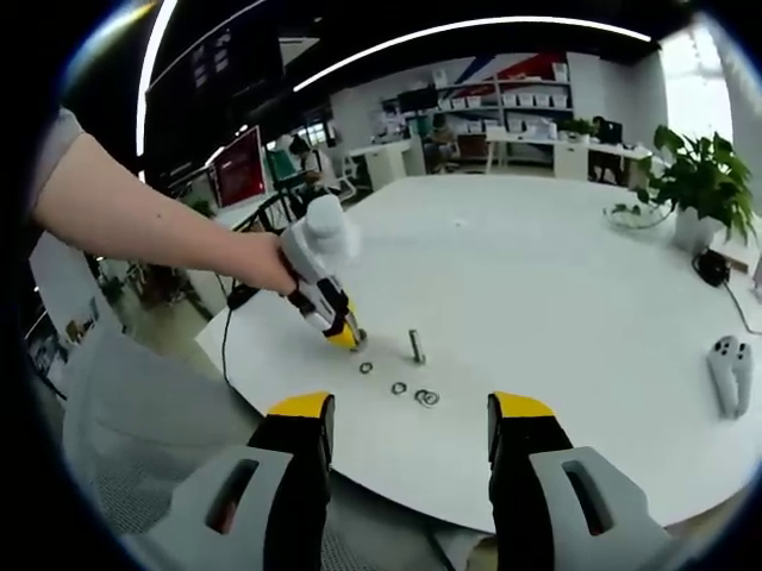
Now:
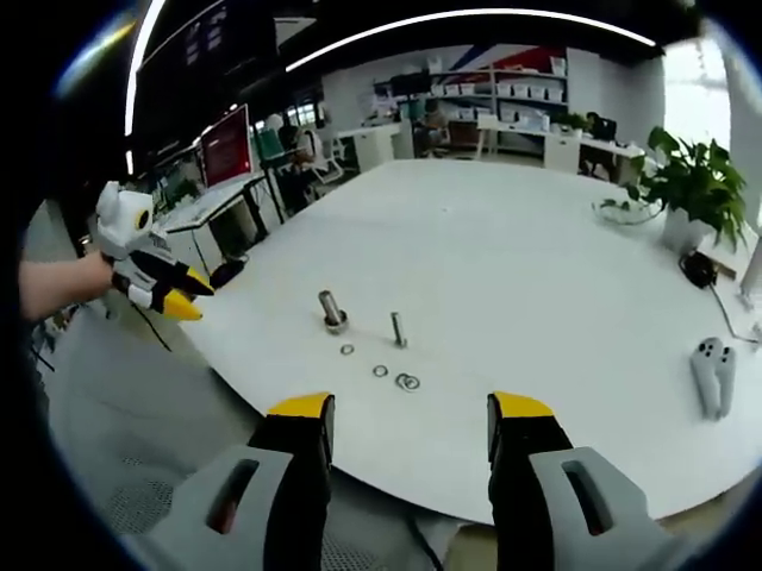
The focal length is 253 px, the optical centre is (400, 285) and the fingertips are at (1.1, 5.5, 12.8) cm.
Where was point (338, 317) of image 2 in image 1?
[357, 335]
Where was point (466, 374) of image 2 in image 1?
[481, 383]
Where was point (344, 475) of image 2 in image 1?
[359, 487]
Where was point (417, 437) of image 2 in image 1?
[435, 451]
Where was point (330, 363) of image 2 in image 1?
[349, 381]
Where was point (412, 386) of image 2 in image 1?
[431, 402]
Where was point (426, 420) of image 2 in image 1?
[444, 434]
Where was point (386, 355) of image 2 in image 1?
[404, 371]
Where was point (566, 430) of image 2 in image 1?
[566, 430]
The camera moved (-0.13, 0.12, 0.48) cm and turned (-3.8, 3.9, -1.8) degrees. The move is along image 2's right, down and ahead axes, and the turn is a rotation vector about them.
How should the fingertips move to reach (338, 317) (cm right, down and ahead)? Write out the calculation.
Match in image 1: (357, 335)
Lens distortion: small
Without the rotation = (357, 335) rotated by (3.8, -3.9, 1.8) degrees = (338, 317)
Parallax in x = 338 − 338 = 0 px, too small to triangulate
Depth ≈ 34.7 cm
Right of the camera ≈ -8.7 cm
Down from the camera ≈ 4.4 cm
Offset = (right, down, depth) − fingertips = (-8.7, 4.4, 34.7) − (1.1, 5.5, 12.8) = (-9.8, -1.1, 21.9) cm
Between the fingers? no
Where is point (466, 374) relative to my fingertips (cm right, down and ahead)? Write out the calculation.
Match in image 1: (481, 383)
Lens distortion: small
Without the rotation = (481, 383) rotated by (3.8, -3.9, 1.8) degrees = (458, 365)
Parallax in y = 365 − 374 = -9 px, too small to triangulate
Depth ≈ 27.9 cm
Right of the camera ≈ 7.7 cm
Down from the camera ≈ 10.5 cm
Offset = (right, down, depth) − fingertips = (7.7, 10.5, 27.9) − (1.1, 5.5, 12.8) = (6.6, 5.0, 15.1) cm
Between the fingers? no
